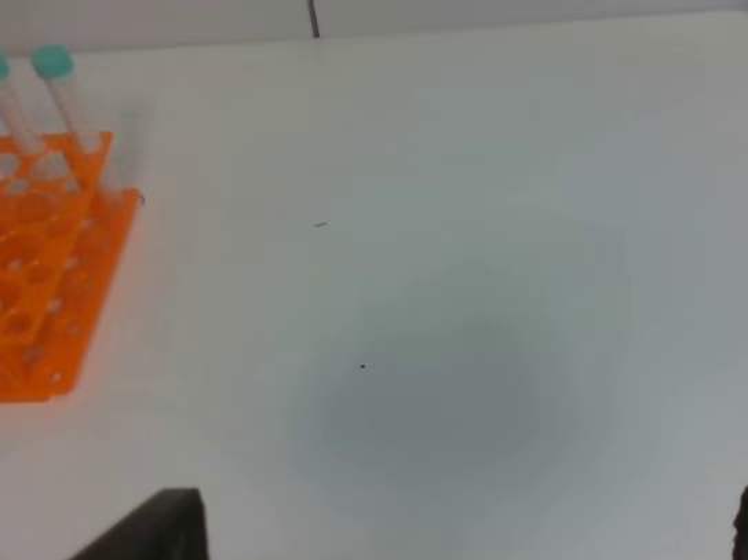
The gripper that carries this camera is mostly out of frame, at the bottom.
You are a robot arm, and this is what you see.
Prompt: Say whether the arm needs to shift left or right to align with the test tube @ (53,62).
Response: left

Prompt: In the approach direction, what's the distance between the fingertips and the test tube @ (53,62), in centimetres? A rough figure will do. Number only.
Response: 39

